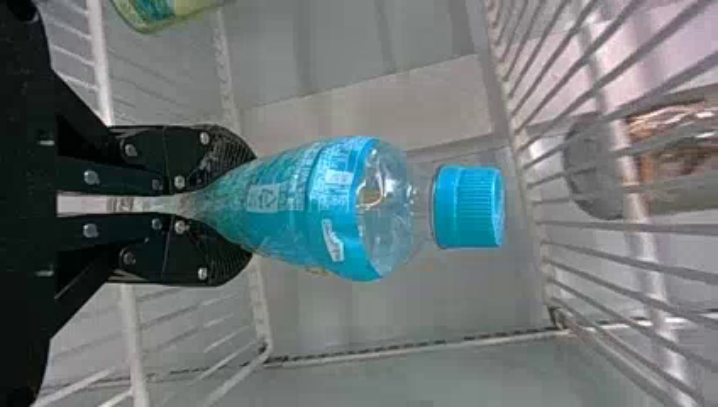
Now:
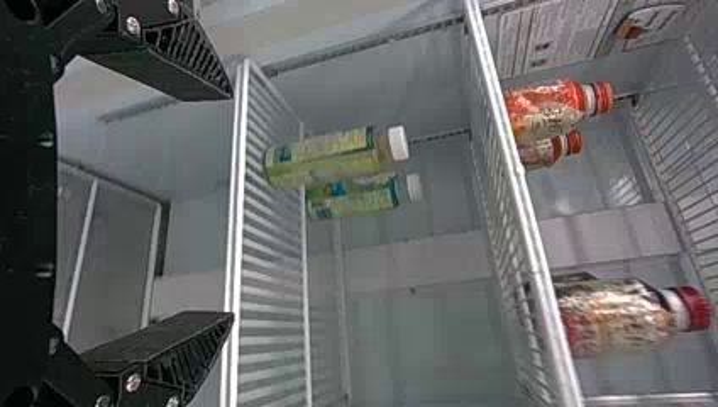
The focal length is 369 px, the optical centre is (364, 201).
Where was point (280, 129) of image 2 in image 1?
out of view
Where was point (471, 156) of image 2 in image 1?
out of view
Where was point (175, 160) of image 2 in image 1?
out of view
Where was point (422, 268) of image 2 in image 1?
[377, 130]
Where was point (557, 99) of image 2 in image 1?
out of view
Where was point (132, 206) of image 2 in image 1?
out of view
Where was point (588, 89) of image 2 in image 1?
out of view
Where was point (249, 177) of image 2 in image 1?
out of view
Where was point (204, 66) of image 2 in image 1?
moved
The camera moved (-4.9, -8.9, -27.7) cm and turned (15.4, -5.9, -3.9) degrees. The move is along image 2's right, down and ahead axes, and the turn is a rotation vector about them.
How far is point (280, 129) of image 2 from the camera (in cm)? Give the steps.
In image 1: out of view, so can't triangulate
Estimated depth ≈ 54.0 cm
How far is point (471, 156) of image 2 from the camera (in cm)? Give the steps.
In image 1: out of view, so can't triangulate
Estimated depth ≈ 70.1 cm
